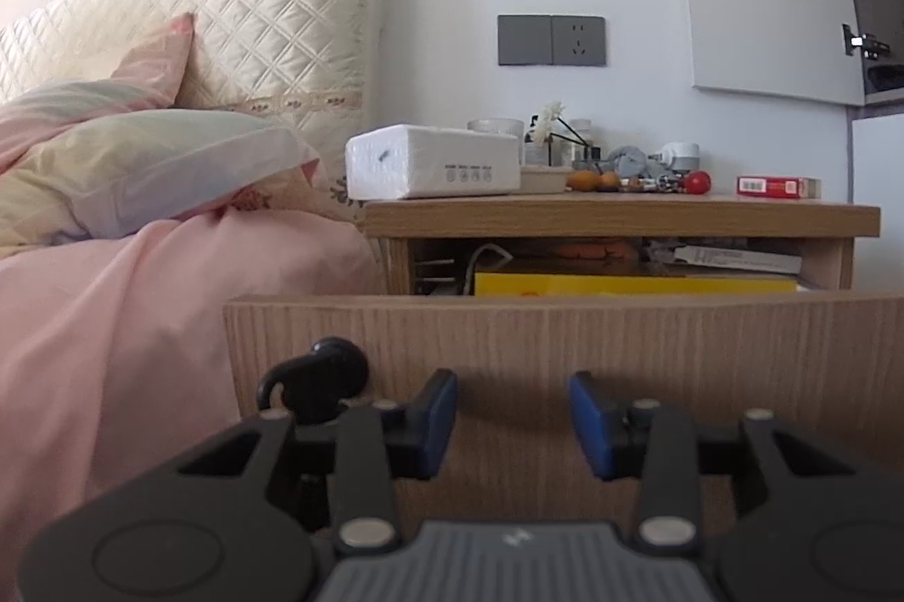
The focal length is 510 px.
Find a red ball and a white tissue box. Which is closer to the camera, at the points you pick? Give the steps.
Red ball: at (698, 181), depth ≈ 55.8 cm
White tissue box: at (433, 160), depth ≈ 38.4 cm
Depths: 38.4 < 55.8
Closer: white tissue box
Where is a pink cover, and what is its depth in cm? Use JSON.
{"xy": [112, 322], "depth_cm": 18.4}
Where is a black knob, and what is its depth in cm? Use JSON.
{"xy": [329, 365], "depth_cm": 14.7}
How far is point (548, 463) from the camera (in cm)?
15.9
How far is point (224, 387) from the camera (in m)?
0.253
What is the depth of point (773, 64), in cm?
72.8
